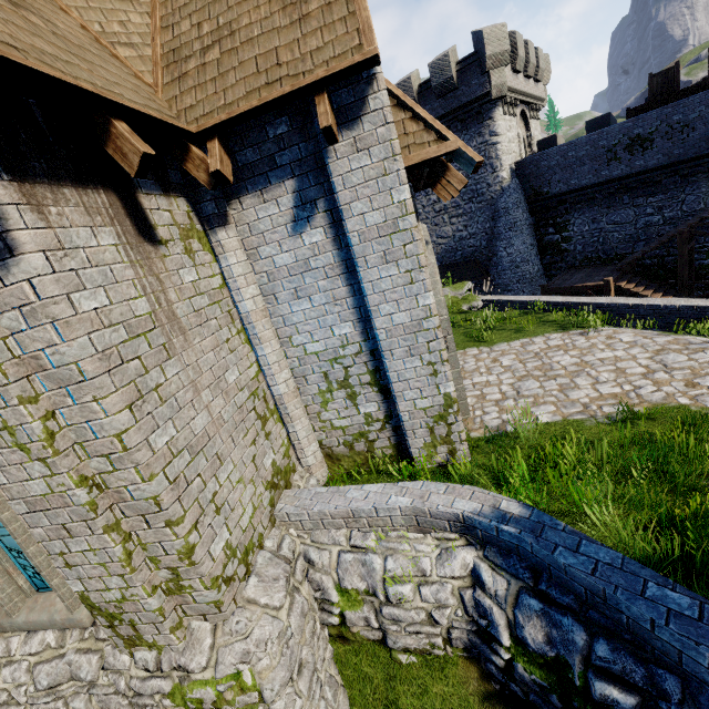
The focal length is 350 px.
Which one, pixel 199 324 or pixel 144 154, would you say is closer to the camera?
pixel 144 154

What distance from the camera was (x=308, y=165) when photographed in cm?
502

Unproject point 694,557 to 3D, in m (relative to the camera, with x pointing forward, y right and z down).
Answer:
(3.74, 3.58, 2.15)

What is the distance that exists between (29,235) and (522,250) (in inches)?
953

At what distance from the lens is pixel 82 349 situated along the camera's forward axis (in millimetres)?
3129

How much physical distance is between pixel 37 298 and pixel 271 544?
4.06 meters

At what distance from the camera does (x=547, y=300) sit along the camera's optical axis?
42.8 ft

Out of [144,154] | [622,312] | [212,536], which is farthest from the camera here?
[622,312]

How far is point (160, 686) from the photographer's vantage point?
4094 mm

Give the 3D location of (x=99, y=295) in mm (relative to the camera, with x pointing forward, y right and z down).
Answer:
(3381, -2435, -565)

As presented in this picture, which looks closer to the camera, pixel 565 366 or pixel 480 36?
pixel 565 366

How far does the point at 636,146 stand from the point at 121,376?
24615 millimetres

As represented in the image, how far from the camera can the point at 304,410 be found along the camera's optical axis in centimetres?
641

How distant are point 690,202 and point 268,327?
2304cm

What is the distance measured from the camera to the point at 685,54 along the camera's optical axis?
235ft

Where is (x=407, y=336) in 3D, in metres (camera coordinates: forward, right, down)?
(5.48, 0.81, -0.28)

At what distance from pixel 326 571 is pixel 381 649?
49.6 inches

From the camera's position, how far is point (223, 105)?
15.0 ft

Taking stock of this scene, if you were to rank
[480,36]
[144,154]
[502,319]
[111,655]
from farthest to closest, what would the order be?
[480,36] > [502,319] > [111,655] > [144,154]

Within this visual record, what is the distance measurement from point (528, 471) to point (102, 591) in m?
5.77

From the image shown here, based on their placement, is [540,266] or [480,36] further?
[540,266]

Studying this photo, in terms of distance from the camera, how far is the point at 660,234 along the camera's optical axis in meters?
19.1

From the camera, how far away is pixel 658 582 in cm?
307
